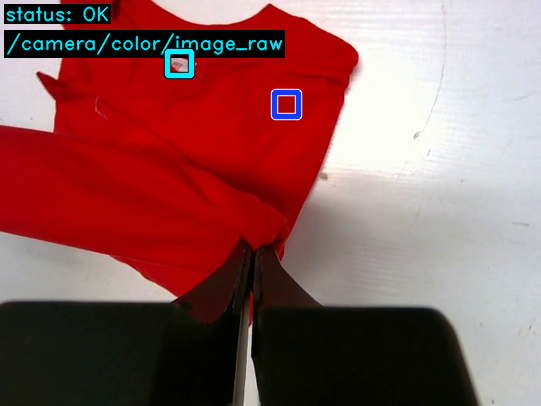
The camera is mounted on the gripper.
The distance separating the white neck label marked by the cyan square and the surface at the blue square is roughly 10 cm.
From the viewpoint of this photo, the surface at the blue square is 26 cm away.
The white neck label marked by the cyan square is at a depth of 27 cm.
